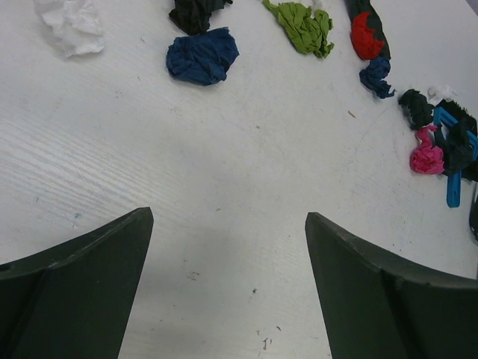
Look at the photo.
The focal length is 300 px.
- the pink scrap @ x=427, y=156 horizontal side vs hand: right
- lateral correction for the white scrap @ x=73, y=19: left
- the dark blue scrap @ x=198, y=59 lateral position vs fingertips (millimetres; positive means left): +25
